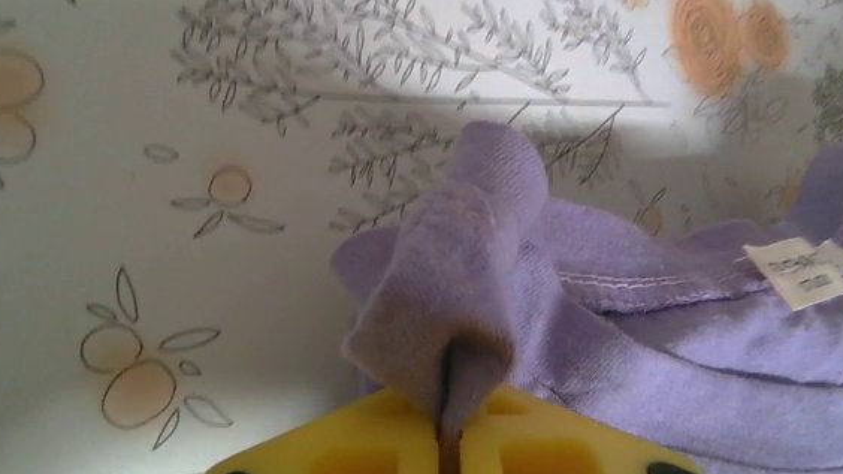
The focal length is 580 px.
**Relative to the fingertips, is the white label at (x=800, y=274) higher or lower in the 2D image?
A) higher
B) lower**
A

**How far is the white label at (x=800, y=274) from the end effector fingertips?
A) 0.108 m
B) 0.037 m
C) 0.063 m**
A

